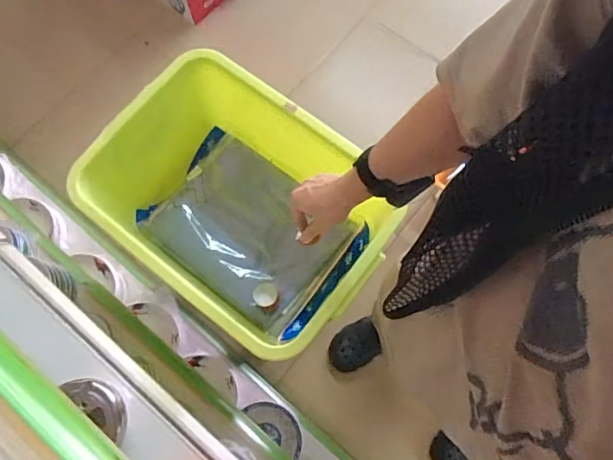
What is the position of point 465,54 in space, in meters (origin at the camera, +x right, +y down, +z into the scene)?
(0.135, -0.150, 0.410)

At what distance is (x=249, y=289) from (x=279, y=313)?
0.081 meters

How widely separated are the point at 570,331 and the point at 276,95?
681mm

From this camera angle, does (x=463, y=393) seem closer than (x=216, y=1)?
Yes

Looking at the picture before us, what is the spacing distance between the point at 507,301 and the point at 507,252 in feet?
0.123

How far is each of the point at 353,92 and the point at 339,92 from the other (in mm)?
53

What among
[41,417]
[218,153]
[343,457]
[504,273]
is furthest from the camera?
[343,457]

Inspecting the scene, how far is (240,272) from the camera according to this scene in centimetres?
100.6

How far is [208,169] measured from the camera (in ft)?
3.484

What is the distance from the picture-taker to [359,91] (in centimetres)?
172.7

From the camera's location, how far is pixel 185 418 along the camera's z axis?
702 millimetres

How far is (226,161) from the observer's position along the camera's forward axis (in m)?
1.075

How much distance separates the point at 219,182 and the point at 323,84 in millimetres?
806

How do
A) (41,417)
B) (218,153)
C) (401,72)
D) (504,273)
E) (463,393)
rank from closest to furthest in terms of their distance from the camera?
(504,273), (41,417), (463,393), (218,153), (401,72)

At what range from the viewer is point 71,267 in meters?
1.072

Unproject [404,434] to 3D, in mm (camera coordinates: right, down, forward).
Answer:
(288, 603, 1422)

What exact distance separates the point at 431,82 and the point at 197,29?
89.1 cm

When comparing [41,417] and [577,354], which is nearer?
[577,354]

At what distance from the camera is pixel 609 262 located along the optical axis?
252 mm

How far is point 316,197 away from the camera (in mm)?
682

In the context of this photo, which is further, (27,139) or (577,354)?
(27,139)

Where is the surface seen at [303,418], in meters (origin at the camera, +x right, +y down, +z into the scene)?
(-0.008, 0.554, 1.414)

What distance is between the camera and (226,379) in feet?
4.003
